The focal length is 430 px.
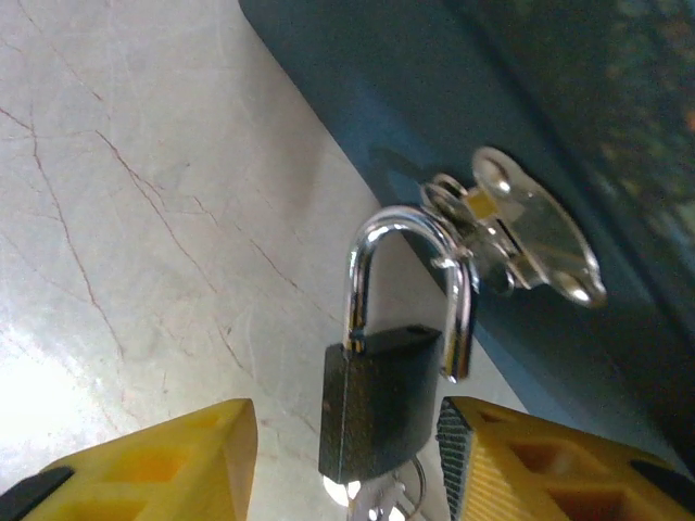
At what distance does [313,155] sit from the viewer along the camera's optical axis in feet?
0.364

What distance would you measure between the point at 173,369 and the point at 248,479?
0.035 metres

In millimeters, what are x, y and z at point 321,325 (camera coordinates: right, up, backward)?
(-5, -16, -110)

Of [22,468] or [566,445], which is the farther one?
[22,468]

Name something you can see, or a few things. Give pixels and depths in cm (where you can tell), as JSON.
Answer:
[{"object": "padlock", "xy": [382, 404], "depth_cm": 8.8}, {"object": "key", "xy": [373, 509]}, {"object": "silver shackle", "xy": [406, 225], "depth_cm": 7.5}]

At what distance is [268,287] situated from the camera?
0.109 metres

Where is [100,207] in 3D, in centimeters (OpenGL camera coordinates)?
(-6.0, 1.3, -10.4)

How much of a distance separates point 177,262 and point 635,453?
100mm

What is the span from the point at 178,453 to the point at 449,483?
0.174 ft

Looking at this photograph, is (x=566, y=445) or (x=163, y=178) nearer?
(x=566, y=445)

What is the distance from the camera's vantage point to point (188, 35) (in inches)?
4.25

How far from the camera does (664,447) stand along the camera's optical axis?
0.214ft

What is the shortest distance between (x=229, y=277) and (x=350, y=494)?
6.3 cm

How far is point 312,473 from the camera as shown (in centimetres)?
10.9

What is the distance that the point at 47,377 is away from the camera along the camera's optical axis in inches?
4.01

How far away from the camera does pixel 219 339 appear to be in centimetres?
10.7

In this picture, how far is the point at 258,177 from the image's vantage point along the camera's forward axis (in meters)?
0.109
